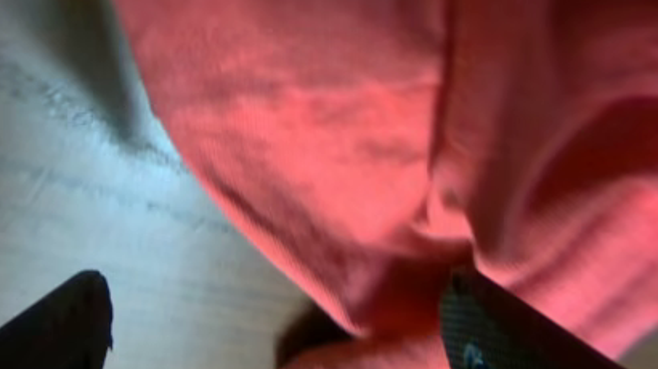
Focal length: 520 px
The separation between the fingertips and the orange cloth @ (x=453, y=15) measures 2.4 inches.
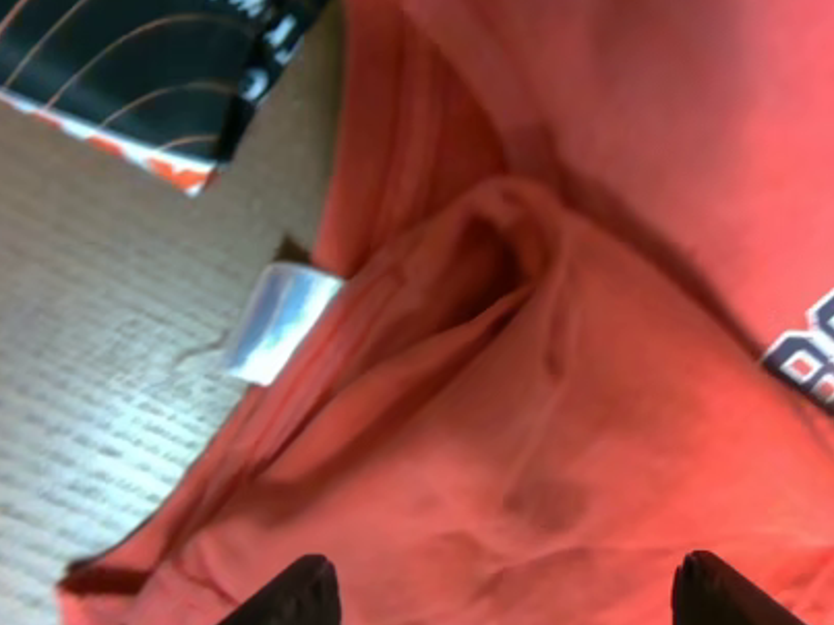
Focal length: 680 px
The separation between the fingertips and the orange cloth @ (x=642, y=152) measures 5.2 inches.
